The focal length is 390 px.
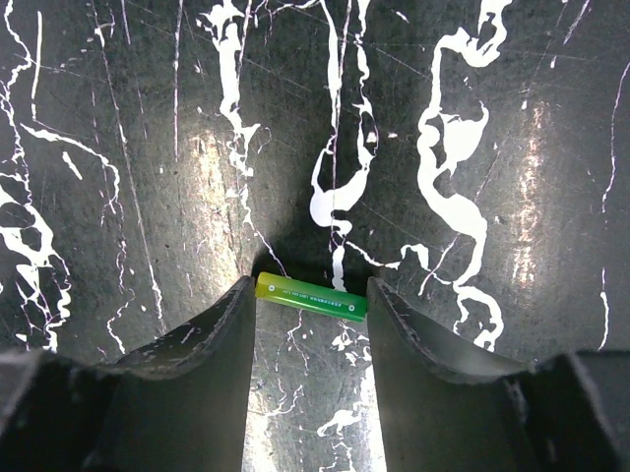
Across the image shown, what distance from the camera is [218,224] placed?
14.8 cm

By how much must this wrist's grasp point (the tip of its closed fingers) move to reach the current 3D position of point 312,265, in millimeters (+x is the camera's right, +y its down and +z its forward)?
(-1, -10, 2)

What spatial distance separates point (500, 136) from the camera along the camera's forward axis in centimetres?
13.1

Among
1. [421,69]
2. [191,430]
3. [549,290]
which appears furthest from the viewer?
[549,290]

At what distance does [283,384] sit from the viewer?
0.561 feet

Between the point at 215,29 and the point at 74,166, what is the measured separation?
0.074 metres

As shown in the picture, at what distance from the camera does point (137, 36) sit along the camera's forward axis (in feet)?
0.419

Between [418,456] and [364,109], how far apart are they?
10.3 centimetres

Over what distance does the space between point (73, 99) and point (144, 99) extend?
2.6 centimetres

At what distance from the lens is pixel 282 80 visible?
129 millimetres

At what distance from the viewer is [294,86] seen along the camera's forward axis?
0.130 metres

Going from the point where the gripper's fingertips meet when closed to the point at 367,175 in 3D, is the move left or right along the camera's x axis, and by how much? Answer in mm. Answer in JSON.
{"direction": "right", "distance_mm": 19}

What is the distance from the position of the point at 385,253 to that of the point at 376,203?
2.0 cm

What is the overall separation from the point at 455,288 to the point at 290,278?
0.211 ft

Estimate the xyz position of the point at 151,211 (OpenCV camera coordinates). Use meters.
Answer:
(-0.065, -0.011, 0.148)

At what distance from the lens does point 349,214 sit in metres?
0.143

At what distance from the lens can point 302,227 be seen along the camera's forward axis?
0.479 feet

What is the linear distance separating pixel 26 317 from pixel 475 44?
0.209 m

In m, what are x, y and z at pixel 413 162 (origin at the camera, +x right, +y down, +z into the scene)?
(0.033, -0.027, 0.135)

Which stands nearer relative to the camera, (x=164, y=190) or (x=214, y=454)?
(x=214, y=454)

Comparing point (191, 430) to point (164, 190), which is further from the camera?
point (164, 190)

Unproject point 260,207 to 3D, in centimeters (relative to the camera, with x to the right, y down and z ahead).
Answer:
(-2.2, -1.2, 14.5)

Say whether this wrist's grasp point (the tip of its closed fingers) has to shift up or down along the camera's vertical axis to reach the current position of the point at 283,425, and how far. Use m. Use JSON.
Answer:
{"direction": "down", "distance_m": 0.067}

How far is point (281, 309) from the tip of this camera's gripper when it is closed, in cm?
1.9

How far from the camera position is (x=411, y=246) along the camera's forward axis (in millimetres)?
146

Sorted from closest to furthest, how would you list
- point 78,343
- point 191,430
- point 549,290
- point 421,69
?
point 191,430 → point 421,69 → point 549,290 → point 78,343

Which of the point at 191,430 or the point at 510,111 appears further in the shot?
the point at 510,111
